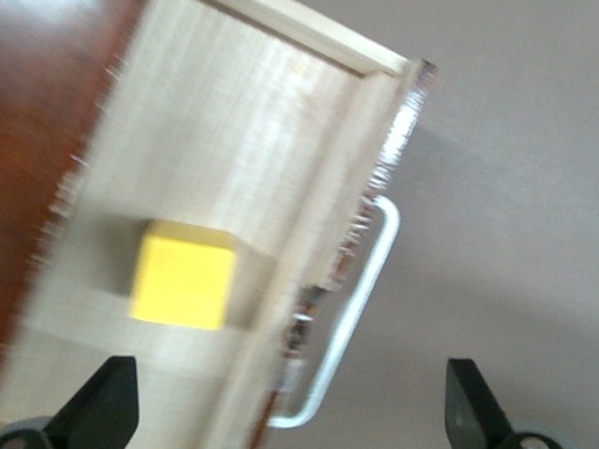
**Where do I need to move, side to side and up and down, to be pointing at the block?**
Shift 6.9 cm left and 0.6 cm up.

